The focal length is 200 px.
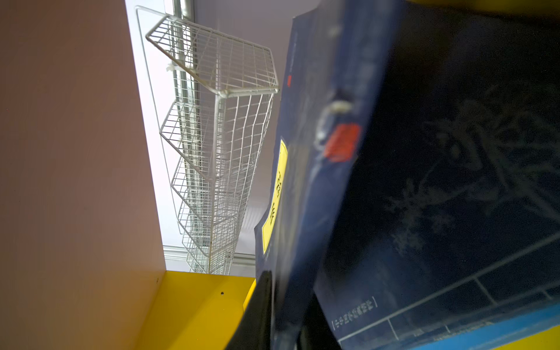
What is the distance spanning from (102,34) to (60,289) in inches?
7.74

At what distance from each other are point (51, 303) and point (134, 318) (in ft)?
0.637

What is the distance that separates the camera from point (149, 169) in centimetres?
27.2

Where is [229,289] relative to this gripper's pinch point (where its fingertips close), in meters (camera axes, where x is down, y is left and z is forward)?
(0.193, 0.114, 0.328)

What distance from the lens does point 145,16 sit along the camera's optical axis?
236 millimetres

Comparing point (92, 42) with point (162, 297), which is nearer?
point (92, 42)

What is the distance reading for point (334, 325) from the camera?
0.133m

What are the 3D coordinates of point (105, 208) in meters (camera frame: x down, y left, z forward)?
(0.038, 0.178, 0.197)

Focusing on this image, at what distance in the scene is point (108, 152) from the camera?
0.188 m

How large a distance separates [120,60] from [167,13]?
0.327 feet

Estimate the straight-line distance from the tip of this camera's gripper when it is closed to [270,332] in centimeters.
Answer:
2.9

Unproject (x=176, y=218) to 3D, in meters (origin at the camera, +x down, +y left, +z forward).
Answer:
(0.132, 0.299, 0.556)

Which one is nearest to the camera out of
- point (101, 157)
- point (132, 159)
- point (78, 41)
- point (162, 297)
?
point (78, 41)

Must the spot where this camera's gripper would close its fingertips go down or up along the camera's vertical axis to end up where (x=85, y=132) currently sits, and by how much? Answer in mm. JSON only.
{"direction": "up", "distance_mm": 77}

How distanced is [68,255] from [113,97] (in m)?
0.132

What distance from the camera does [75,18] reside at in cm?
13.4

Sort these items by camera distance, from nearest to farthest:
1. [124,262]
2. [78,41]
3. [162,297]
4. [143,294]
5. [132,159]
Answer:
[78,41]
[132,159]
[124,262]
[143,294]
[162,297]

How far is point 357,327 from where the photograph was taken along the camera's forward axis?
0.396 feet

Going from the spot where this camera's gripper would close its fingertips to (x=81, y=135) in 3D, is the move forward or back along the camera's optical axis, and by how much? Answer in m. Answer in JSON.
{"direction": "forward", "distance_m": 0.060}

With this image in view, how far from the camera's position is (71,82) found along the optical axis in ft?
0.455

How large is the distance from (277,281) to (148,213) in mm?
298

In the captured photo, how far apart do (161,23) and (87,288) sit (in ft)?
0.863

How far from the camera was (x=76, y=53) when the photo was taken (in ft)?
0.457

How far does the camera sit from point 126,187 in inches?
8.93

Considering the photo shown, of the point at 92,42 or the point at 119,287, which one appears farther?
the point at 119,287

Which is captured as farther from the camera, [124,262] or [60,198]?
[124,262]

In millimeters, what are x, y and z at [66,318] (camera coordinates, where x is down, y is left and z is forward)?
(122, 187, 171)
